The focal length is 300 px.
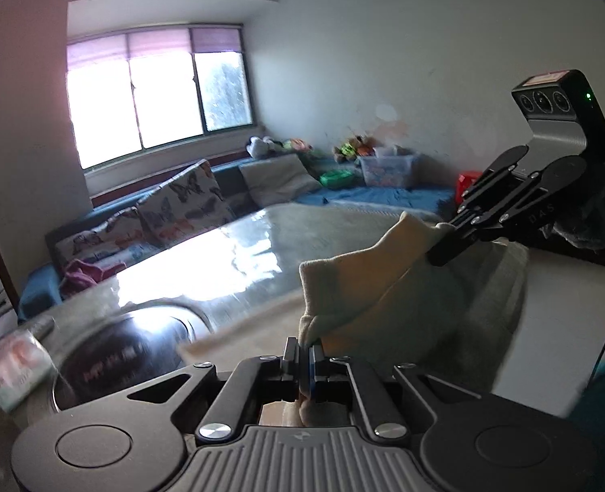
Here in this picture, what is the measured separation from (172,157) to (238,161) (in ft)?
2.326

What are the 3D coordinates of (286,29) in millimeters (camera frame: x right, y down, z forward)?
(-166, -2261, 2521)

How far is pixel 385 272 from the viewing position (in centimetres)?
17.8

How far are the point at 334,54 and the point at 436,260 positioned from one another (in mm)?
2769

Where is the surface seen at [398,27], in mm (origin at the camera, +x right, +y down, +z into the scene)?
(749, -1770, 1840)

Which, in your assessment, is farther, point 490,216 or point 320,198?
point 320,198

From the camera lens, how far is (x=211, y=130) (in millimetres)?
3037

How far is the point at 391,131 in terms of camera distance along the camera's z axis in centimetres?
229.9

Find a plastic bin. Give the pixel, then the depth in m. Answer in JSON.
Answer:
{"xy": [387, 169], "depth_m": 2.178}

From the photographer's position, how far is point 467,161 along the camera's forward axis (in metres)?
1.935

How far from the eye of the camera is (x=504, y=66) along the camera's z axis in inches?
56.85

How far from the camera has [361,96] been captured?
234.9 cm

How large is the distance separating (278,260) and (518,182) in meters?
0.417

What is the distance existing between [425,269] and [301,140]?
118.97 inches

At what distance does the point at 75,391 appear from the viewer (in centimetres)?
27.3

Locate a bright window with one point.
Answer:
[152, 105]

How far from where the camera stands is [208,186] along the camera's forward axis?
208.7 cm

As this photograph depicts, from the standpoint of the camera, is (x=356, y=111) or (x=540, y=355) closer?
(x=540, y=355)

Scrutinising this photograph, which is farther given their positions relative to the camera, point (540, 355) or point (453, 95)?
point (453, 95)
